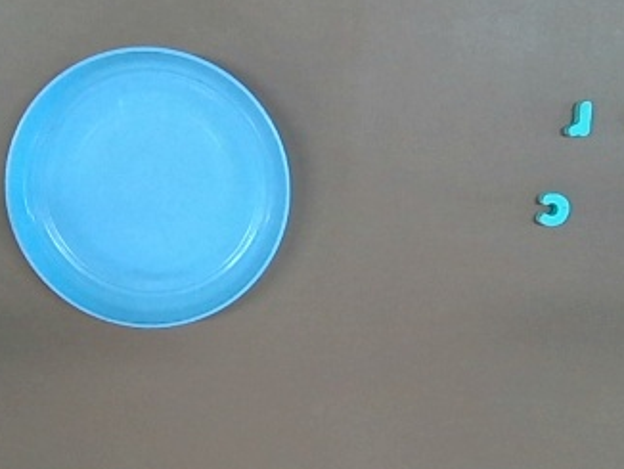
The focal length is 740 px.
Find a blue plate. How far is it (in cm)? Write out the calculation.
Pixel: (148, 188)
Endpoints: (4, 188), (291, 188)
Size in pixels = 291 - 4 = 287 px
Actual size ~ 19.9 cm
Distance from the camera = focal length * actual size / size in pixels = 740 * 19.9 / 287 = 51.3 cm
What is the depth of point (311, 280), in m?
0.56
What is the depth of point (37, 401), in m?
0.57
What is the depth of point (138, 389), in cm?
57.2
